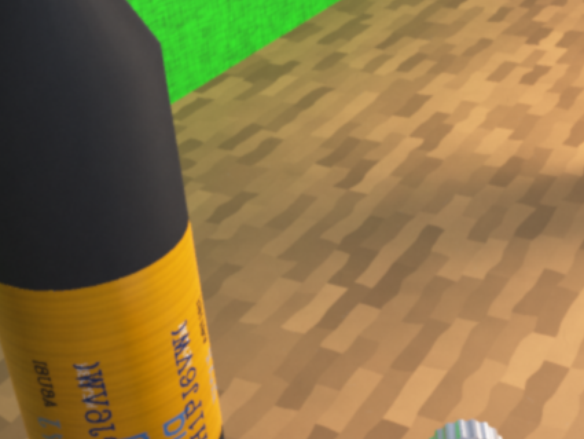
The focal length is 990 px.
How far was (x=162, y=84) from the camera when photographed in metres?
0.393

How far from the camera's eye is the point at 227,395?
0.570 m

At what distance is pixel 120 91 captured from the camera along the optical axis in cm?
36.8

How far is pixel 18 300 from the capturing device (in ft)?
1.321

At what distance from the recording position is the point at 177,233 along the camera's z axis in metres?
0.416

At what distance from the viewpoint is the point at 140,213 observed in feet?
1.289

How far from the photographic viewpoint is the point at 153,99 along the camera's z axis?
384 millimetres
